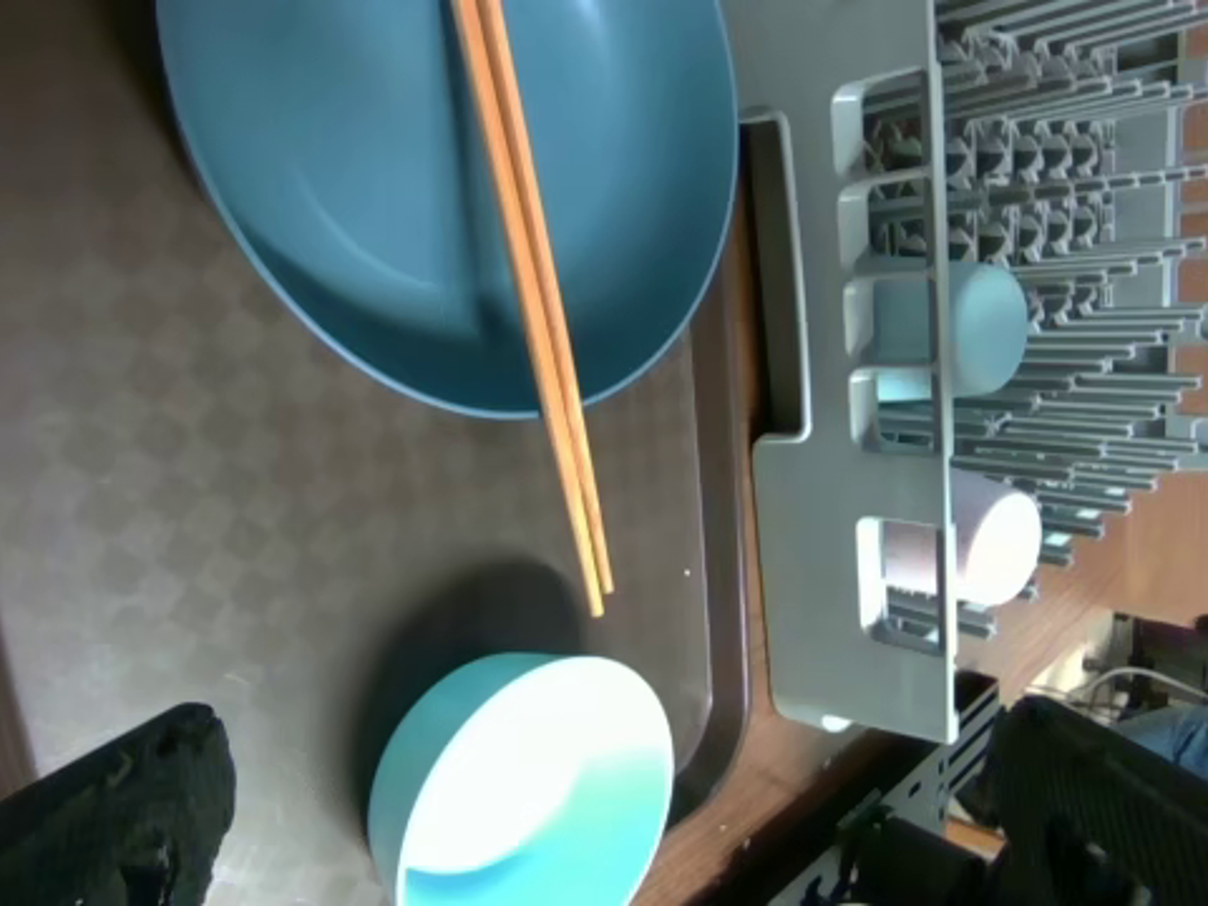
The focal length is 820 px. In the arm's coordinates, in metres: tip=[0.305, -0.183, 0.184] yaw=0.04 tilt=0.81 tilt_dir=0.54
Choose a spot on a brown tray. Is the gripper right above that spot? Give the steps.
Brown tray: at (205, 527)
Spot straight below the gripper: (154, 518)
Error right in the picture ≈ 0.014 m
Error up in the picture ≈ -0.004 m
Picture right, in the arm's axes = (cos(yaw), sin(yaw)) = (cos(0.04), sin(0.04)) = (0.999, 0.040)
Picture up, in the arm's axes = (-sin(yaw), cos(yaw)) = (-0.040, 0.999)
Move = error right × picture right + error up × picture up = 0.014 × (0.999, 0.040) + (-0.004) × (-0.040, 0.999) = (0.014, -0.003) m
New position = tip + move = (0.305, -0.183) + (0.014, -0.003) = (0.319, -0.186) m
Distance to move = √(0.014² + (-0.003)²) = 0.014 m
Lined up (within 0.02 m)? 0.014 < 0.02, so yes
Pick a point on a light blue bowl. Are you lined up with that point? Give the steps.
Light blue bowl: at (315, 84)
Spot straight below the gripper: (154, 518)
Error right in the picture ≈ 0.049 m
Error up in the picture ≈ 0.131 m
Picture right, in the arm's axes = (cos(yaw), sin(yaw)) = (cos(0.04), sin(0.04)) = (0.999, 0.040)
Picture up, in the arm's axes = (-sin(yaw), cos(yaw)) = (-0.040, 0.999)
Move = error right × picture right + error up × picture up = 0.049 × (0.999, 0.040) + 0.131 × (-0.040, 0.999) = (0.044, 0.133) m
New position = tip + move = (0.305, -0.183) + (0.044, 0.133) = (0.349, -0.050) m
Distance to move = √(0.044² + 0.133²) = 0.140 m
Lined up (within 0.02 m)? 0.140 ≥ 0.02, so no
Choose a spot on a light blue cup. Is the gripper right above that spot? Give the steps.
Light blue cup: at (524, 776)
Spot straight below the gripper: (154, 518)
Error right in the picture ≈ 0.132 m
Error up in the picture ≈ -0.121 m
Picture right, in the arm's axes = (cos(yaw), sin(yaw)) = (cos(0.04), sin(0.04)) = (0.999, 0.040)
Picture up, in the arm's axes = (-sin(yaw), cos(yaw)) = (-0.040, 0.999)
Move = error right × picture right + error up × picture up = 0.132 × (0.999, 0.040) + (-0.121) × (-0.040, 0.999) = (0.137, -0.116) m
New position = tip + move = (0.305, -0.183) + (0.137, -0.116) = (0.442, -0.299) m
Distance to move = √(0.137² + (-0.116)²) = 0.180 m
Lined up (within 0.02 m)? 0.180 ≥ 0.02, so no
